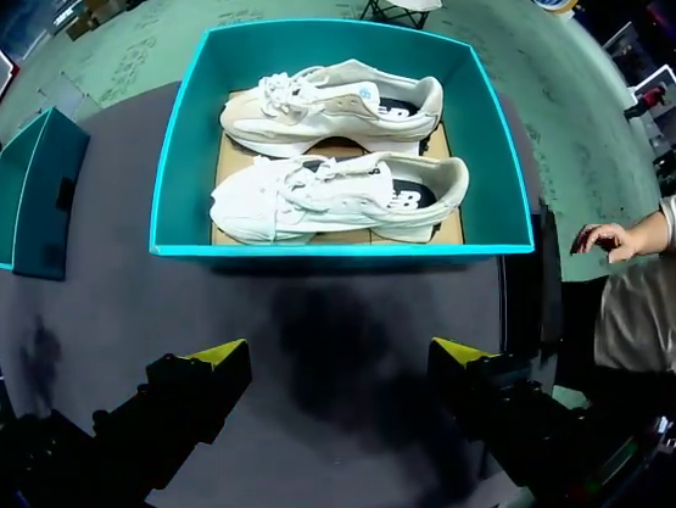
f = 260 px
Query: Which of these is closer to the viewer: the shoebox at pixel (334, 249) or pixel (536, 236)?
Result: The shoebox at pixel (334, 249)
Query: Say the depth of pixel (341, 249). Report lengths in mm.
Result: Around 192 mm
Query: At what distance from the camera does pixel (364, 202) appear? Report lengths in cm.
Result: Around 22.3 cm
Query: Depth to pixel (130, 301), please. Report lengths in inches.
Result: Around 11.6 in
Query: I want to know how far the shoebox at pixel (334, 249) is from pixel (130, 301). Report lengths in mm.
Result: Around 337 mm
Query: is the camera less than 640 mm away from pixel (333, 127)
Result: Yep
